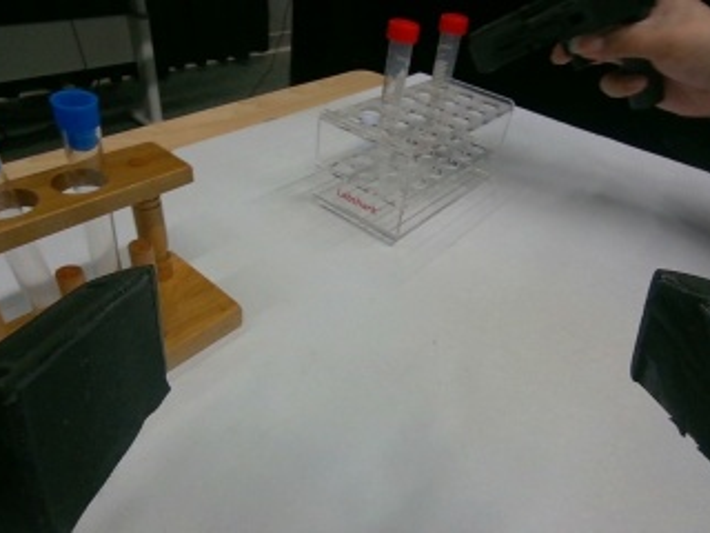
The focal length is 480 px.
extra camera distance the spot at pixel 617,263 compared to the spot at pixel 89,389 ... 297 mm
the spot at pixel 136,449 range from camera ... 207 mm
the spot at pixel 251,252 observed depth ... 324 mm
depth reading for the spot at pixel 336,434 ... 224 mm
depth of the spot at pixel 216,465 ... 206 mm
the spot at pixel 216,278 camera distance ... 299 mm
